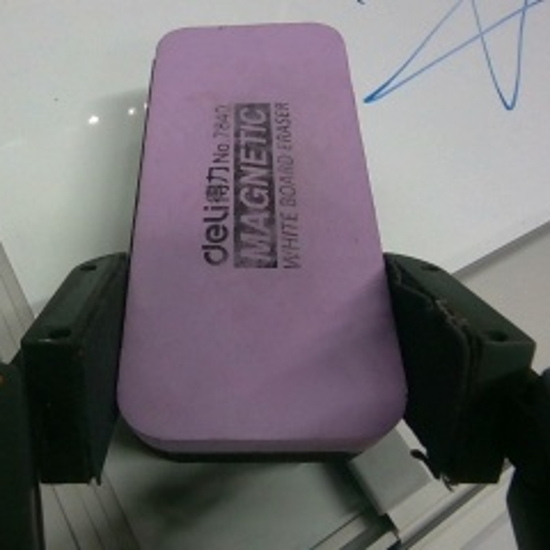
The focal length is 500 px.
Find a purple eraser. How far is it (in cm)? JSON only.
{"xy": [262, 367], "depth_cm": 8.9}
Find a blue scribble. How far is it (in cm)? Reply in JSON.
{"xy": [397, 81], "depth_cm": 19.2}
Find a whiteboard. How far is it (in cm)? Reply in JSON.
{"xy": [491, 156], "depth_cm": 18.0}
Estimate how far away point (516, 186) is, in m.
0.175
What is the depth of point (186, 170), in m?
0.113
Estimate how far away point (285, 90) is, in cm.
13.1
